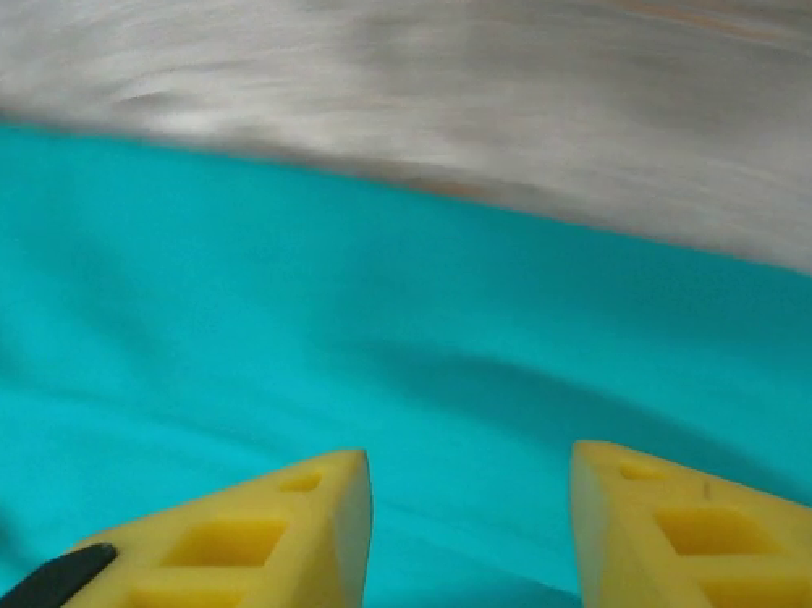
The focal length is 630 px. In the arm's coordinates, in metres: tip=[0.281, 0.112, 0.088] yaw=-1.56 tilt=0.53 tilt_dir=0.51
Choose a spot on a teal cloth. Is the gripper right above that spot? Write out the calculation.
Teal cloth: pixel (175, 325)
Where the gripper would land: (543, 379)
Gap right in the picture ≈ -0.111 m
Gap up in the picture ≈ 0.012 m
Picture right, in the arm's axes = (cos(yaw), sin(yaw)) = (cos(-1.56), sin(-1.56)) = (0.011, -1.000)
Picture up, in the arm's axes = (-sin(yaw), cos(yaw)) = (1.000, 0.011)
Move = gap right · picture right + gap up · picture up = -0.111 · (0.011, -1.000) + 0.012 · (1.000, 0.011) = (0.011, 0.111) m
Goal = tip + move = (0.281, 0.112) + (0.011, 0.111) = (0.292, 0.223) m
Length of the move = √(0.011² + 0.111²) = 0.112 m
Lined up (within 0.02 m)? 0.112 ≥ 0.02, so no
